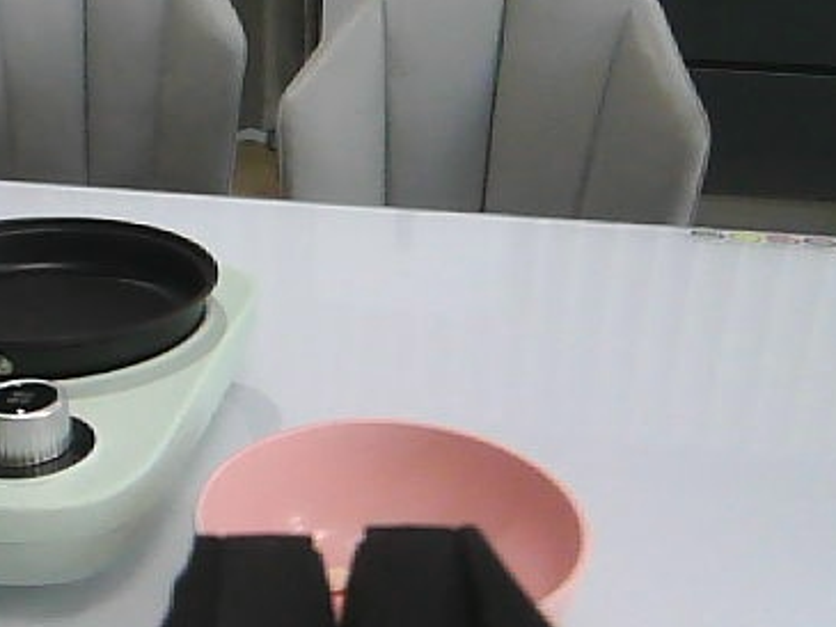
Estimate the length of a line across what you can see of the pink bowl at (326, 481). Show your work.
Real span ~ 13.2 cm
Edge pixels: (198, 505), (580, 513)
Apparent span = sqrt((580 - 198)**2 + (513 - 505)**2) = 382 px
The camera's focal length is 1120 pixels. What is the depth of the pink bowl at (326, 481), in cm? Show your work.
Distance = focal length * real span / apparent span = 1120 * 13.2 / 382 = 38.7 cm
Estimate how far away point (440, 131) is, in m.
1.343
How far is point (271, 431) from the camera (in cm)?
55.7
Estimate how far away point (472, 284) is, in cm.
76.1
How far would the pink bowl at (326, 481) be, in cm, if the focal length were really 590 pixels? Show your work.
Distance = focal length * real span / apparent span = 590 * 13.2 / 382 = 20.4 cm
